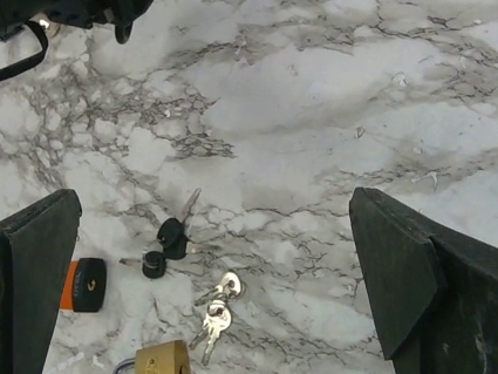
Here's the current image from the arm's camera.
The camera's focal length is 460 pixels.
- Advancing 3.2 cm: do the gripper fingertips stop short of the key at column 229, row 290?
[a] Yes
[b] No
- a
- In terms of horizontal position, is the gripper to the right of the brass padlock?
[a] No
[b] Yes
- b
